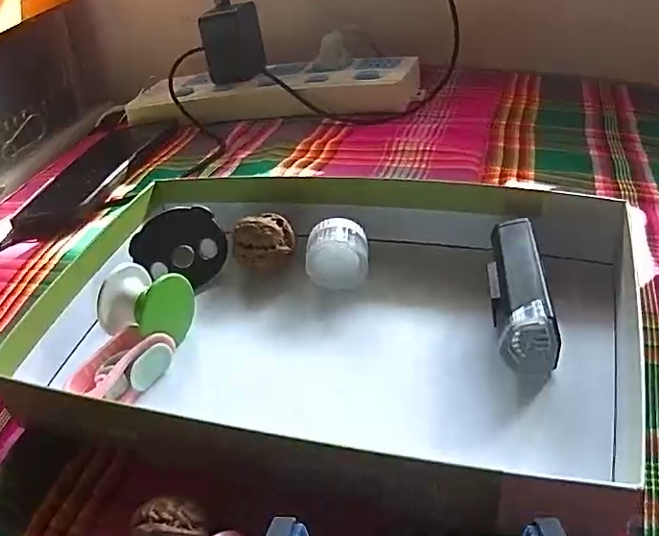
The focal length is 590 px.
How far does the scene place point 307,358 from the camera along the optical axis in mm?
233

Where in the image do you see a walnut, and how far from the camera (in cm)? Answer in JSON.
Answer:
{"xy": [261, 239], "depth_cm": 26.8}

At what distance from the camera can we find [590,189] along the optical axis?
1.039 feet

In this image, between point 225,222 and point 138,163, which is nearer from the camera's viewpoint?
point 225,222

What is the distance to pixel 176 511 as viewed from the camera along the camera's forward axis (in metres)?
0.159

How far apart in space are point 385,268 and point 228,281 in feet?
0.249

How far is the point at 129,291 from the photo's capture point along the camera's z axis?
24.8 cm

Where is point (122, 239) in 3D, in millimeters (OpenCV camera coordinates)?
(-108, -18, 295)

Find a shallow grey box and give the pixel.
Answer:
[625, 357]

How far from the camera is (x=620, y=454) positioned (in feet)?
0.538

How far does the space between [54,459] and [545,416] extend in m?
0.192

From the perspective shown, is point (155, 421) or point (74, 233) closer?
point (155, 421)

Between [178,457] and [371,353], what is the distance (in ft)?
0.281

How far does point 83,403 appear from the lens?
190mm

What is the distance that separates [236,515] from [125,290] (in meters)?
0.114

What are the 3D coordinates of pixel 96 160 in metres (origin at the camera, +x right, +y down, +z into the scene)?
(-0.187, -0.091, 0.445)

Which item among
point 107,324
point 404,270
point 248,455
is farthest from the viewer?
point 404,270

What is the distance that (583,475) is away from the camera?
16.8cm

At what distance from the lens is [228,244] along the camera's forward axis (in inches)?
12.31
